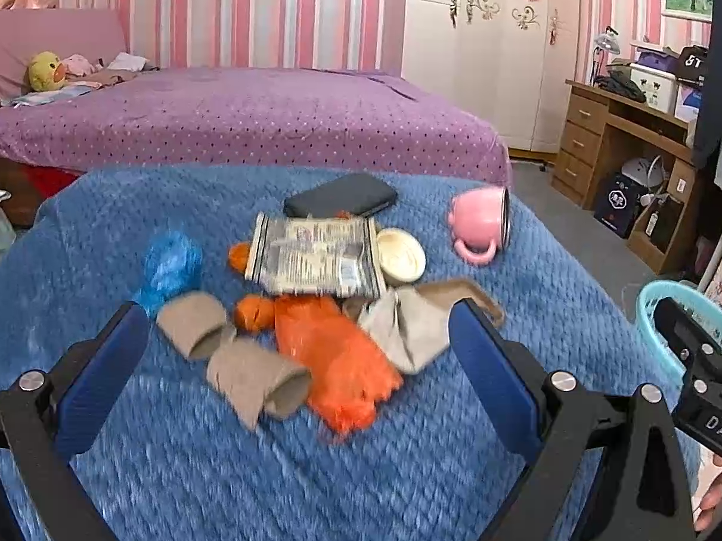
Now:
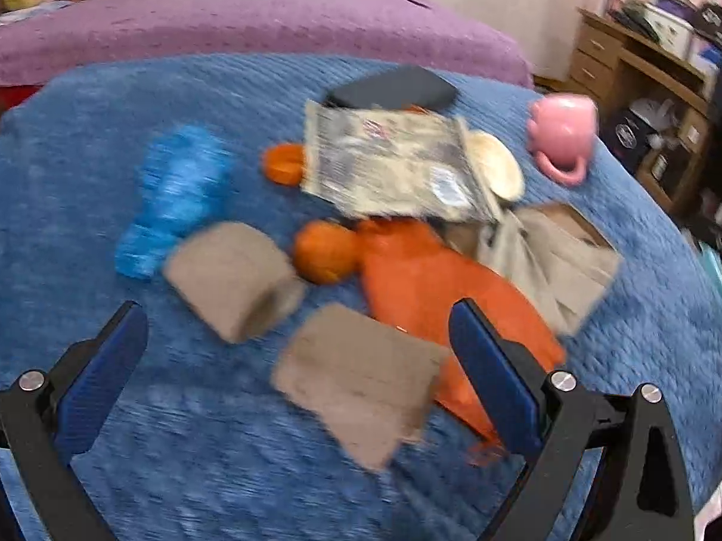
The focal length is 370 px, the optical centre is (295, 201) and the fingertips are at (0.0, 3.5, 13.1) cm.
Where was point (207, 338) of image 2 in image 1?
[174, 355]
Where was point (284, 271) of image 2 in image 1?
[225, 322]
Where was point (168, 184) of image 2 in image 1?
[160, 268]
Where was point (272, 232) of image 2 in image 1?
[226, 299]
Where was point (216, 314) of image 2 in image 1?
[181, 343]
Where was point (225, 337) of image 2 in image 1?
[184, 356]
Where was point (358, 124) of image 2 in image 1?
[291, 230]
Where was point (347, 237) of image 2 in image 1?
[269, 304]
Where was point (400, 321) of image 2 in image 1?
[294, 356]
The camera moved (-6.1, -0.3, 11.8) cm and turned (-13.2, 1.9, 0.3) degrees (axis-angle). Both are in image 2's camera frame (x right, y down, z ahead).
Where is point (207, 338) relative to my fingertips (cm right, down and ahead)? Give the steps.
In image 1: (174, 355)
Lens distortion: too large to triangulate
Depth by eye ≈ 15.9 cm
Right of the camera ≈ -4.1 cm
Down from the camera ≈ 6.3 cm
From the fingertips = (right, down, depth) - fingertips = (-4.1, 6.3, 15.9) - (0.0, 3.5, 13.1) = (-4.1, 2.8, 2.8) cm
Between the fingers? no
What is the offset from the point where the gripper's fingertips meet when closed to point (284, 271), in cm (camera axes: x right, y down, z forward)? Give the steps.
In image 1: (225, 322)
Lens distortion: too large to triangulate
Depth by eye ≈ 16.8 cm
Right of the camera = (x - centre x) · depth / focal length = (284 - 295) · 16.8 / 370 = -0.5 cm
Down from the camera = (y - centre y) · depth / focal length = (271 - 201) · 16.8 / 370 = 3.2 cm
From the fingertips = (right, down, depth) - fingertips = (-0.5, 3.2, 16.8) - (0.0, 3.5, 13.1) = (-0.5, -0.3, 3.7) cm
Between the fingers? no
